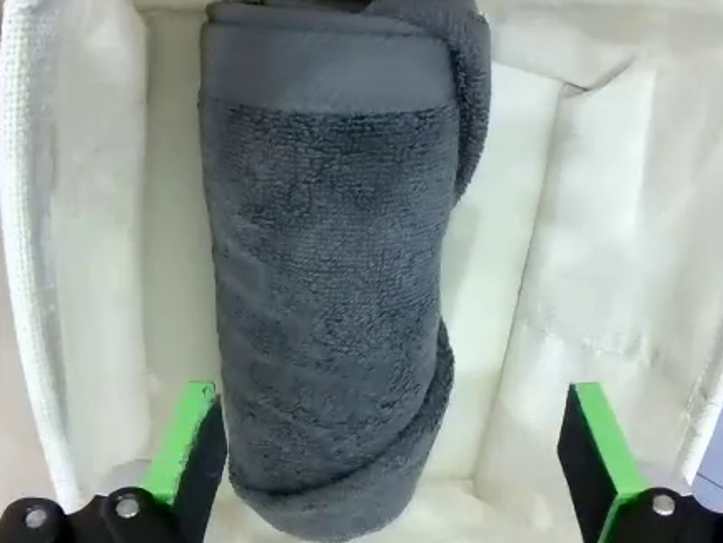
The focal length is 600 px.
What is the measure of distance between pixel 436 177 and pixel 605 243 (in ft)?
0.377

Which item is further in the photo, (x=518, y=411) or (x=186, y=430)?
(x=518, y=411)

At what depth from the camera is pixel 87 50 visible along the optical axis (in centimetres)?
13.9

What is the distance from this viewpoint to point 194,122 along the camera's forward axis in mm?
228

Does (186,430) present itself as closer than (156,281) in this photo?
Yes

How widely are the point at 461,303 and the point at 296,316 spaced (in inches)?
5.12

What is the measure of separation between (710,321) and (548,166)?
11.3 centimetres

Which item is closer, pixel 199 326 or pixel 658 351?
pixel 658 351

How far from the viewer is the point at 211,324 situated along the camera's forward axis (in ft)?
0.864

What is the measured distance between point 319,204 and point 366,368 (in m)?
0.060

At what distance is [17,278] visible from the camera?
0.376 ft

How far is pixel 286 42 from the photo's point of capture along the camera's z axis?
0.152 m

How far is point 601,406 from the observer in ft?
0.404

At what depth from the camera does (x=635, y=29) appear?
0.647 ft

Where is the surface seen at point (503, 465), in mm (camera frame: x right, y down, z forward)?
(78, 110, 323)

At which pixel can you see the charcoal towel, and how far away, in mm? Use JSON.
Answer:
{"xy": [338, 306], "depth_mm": 185}

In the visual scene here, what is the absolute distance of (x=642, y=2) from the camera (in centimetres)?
16.7

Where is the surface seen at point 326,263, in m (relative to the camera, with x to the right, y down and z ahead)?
(-0.010, -0.002, 0.178)
